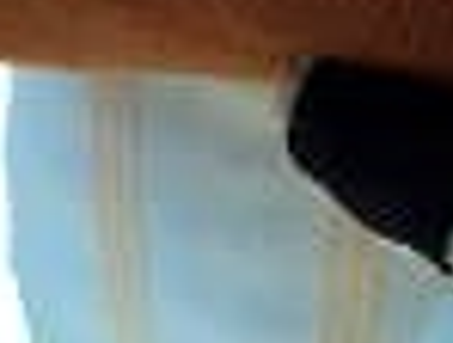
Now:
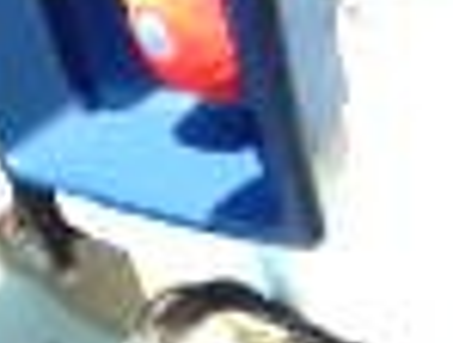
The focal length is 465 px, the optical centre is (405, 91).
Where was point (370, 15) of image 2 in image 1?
out of view
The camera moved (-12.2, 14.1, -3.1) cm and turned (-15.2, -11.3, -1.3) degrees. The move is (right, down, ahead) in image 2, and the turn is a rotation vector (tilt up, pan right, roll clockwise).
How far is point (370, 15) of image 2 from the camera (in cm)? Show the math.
In image 1: out of view, so can't triangulate
Depth ≈ 23.4 cm
